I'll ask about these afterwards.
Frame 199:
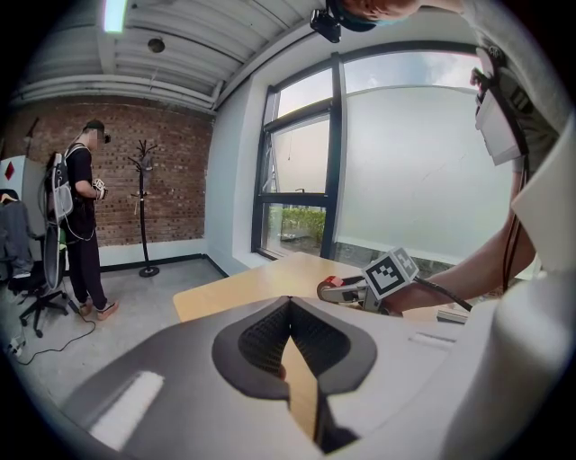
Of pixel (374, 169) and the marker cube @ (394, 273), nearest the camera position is the marker cube @ (394, 273).
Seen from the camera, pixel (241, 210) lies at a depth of 143.0 cm.
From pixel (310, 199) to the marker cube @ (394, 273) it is 96.7 cm.
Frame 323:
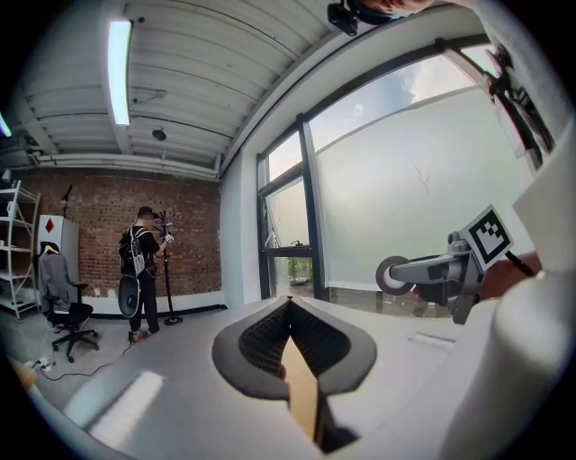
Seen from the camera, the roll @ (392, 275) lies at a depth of 17.0 cm.
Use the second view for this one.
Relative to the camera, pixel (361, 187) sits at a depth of 93.1 cm.
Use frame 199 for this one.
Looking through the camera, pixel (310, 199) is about 109.9 cm away.
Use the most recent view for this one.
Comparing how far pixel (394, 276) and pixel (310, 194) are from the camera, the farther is pixel (310, 194).
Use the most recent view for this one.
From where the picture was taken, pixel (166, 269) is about 162.6 cm away.
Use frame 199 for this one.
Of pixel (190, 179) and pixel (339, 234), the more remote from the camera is pixel (190, 179).
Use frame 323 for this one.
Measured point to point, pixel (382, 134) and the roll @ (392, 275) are 115.0 cm apart.
